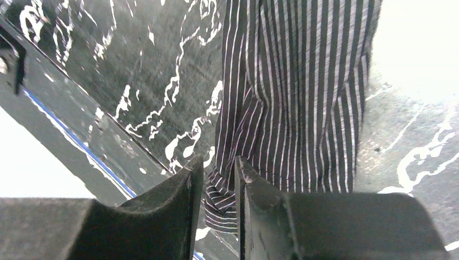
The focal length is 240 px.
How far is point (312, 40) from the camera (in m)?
0.140
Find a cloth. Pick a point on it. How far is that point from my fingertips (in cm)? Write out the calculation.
Where the fingertips would meet: at (217, 160), depth ≈ 14.9 cm
Cloth: at (297, 45), depth ≈ 14.6 cm
Ahead = object depth - fingertip depth = 14.6 - 14.9 = -0.3 cm
Right of the fingertips ≈ 5.0 cm
Down from the fingertips ≈ -7.1 cm
Total distance = sqrt(ahead^2 + right^2 + down^2) = sqrt((-0.3)^2 + 5.0^2 + (-7.1)^2) = 8.7 cm
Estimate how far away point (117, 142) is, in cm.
24.9
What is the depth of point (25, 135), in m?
0.321
